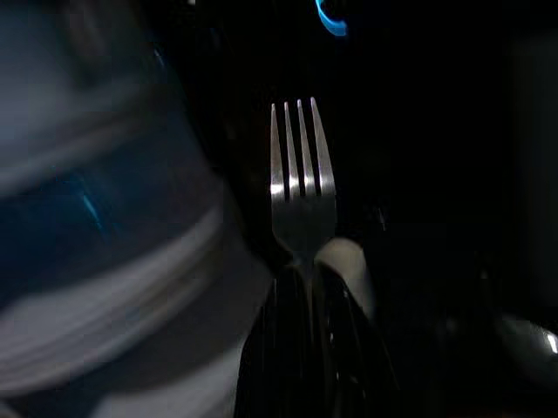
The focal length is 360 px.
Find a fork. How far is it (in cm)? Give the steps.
Location: (302, 212)
Opposite edges: (271, 208), (334, 206)
Apparent span = √((334 - 271)² + (208 - 206)²) = 63 px
Real span ≈ 2.1 cm
Depth = focal length · real span / apparent span = 360 · 2.1 / 63 = 12.0 cm
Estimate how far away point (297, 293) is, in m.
0.088
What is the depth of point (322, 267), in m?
0.099
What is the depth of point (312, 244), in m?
0.110
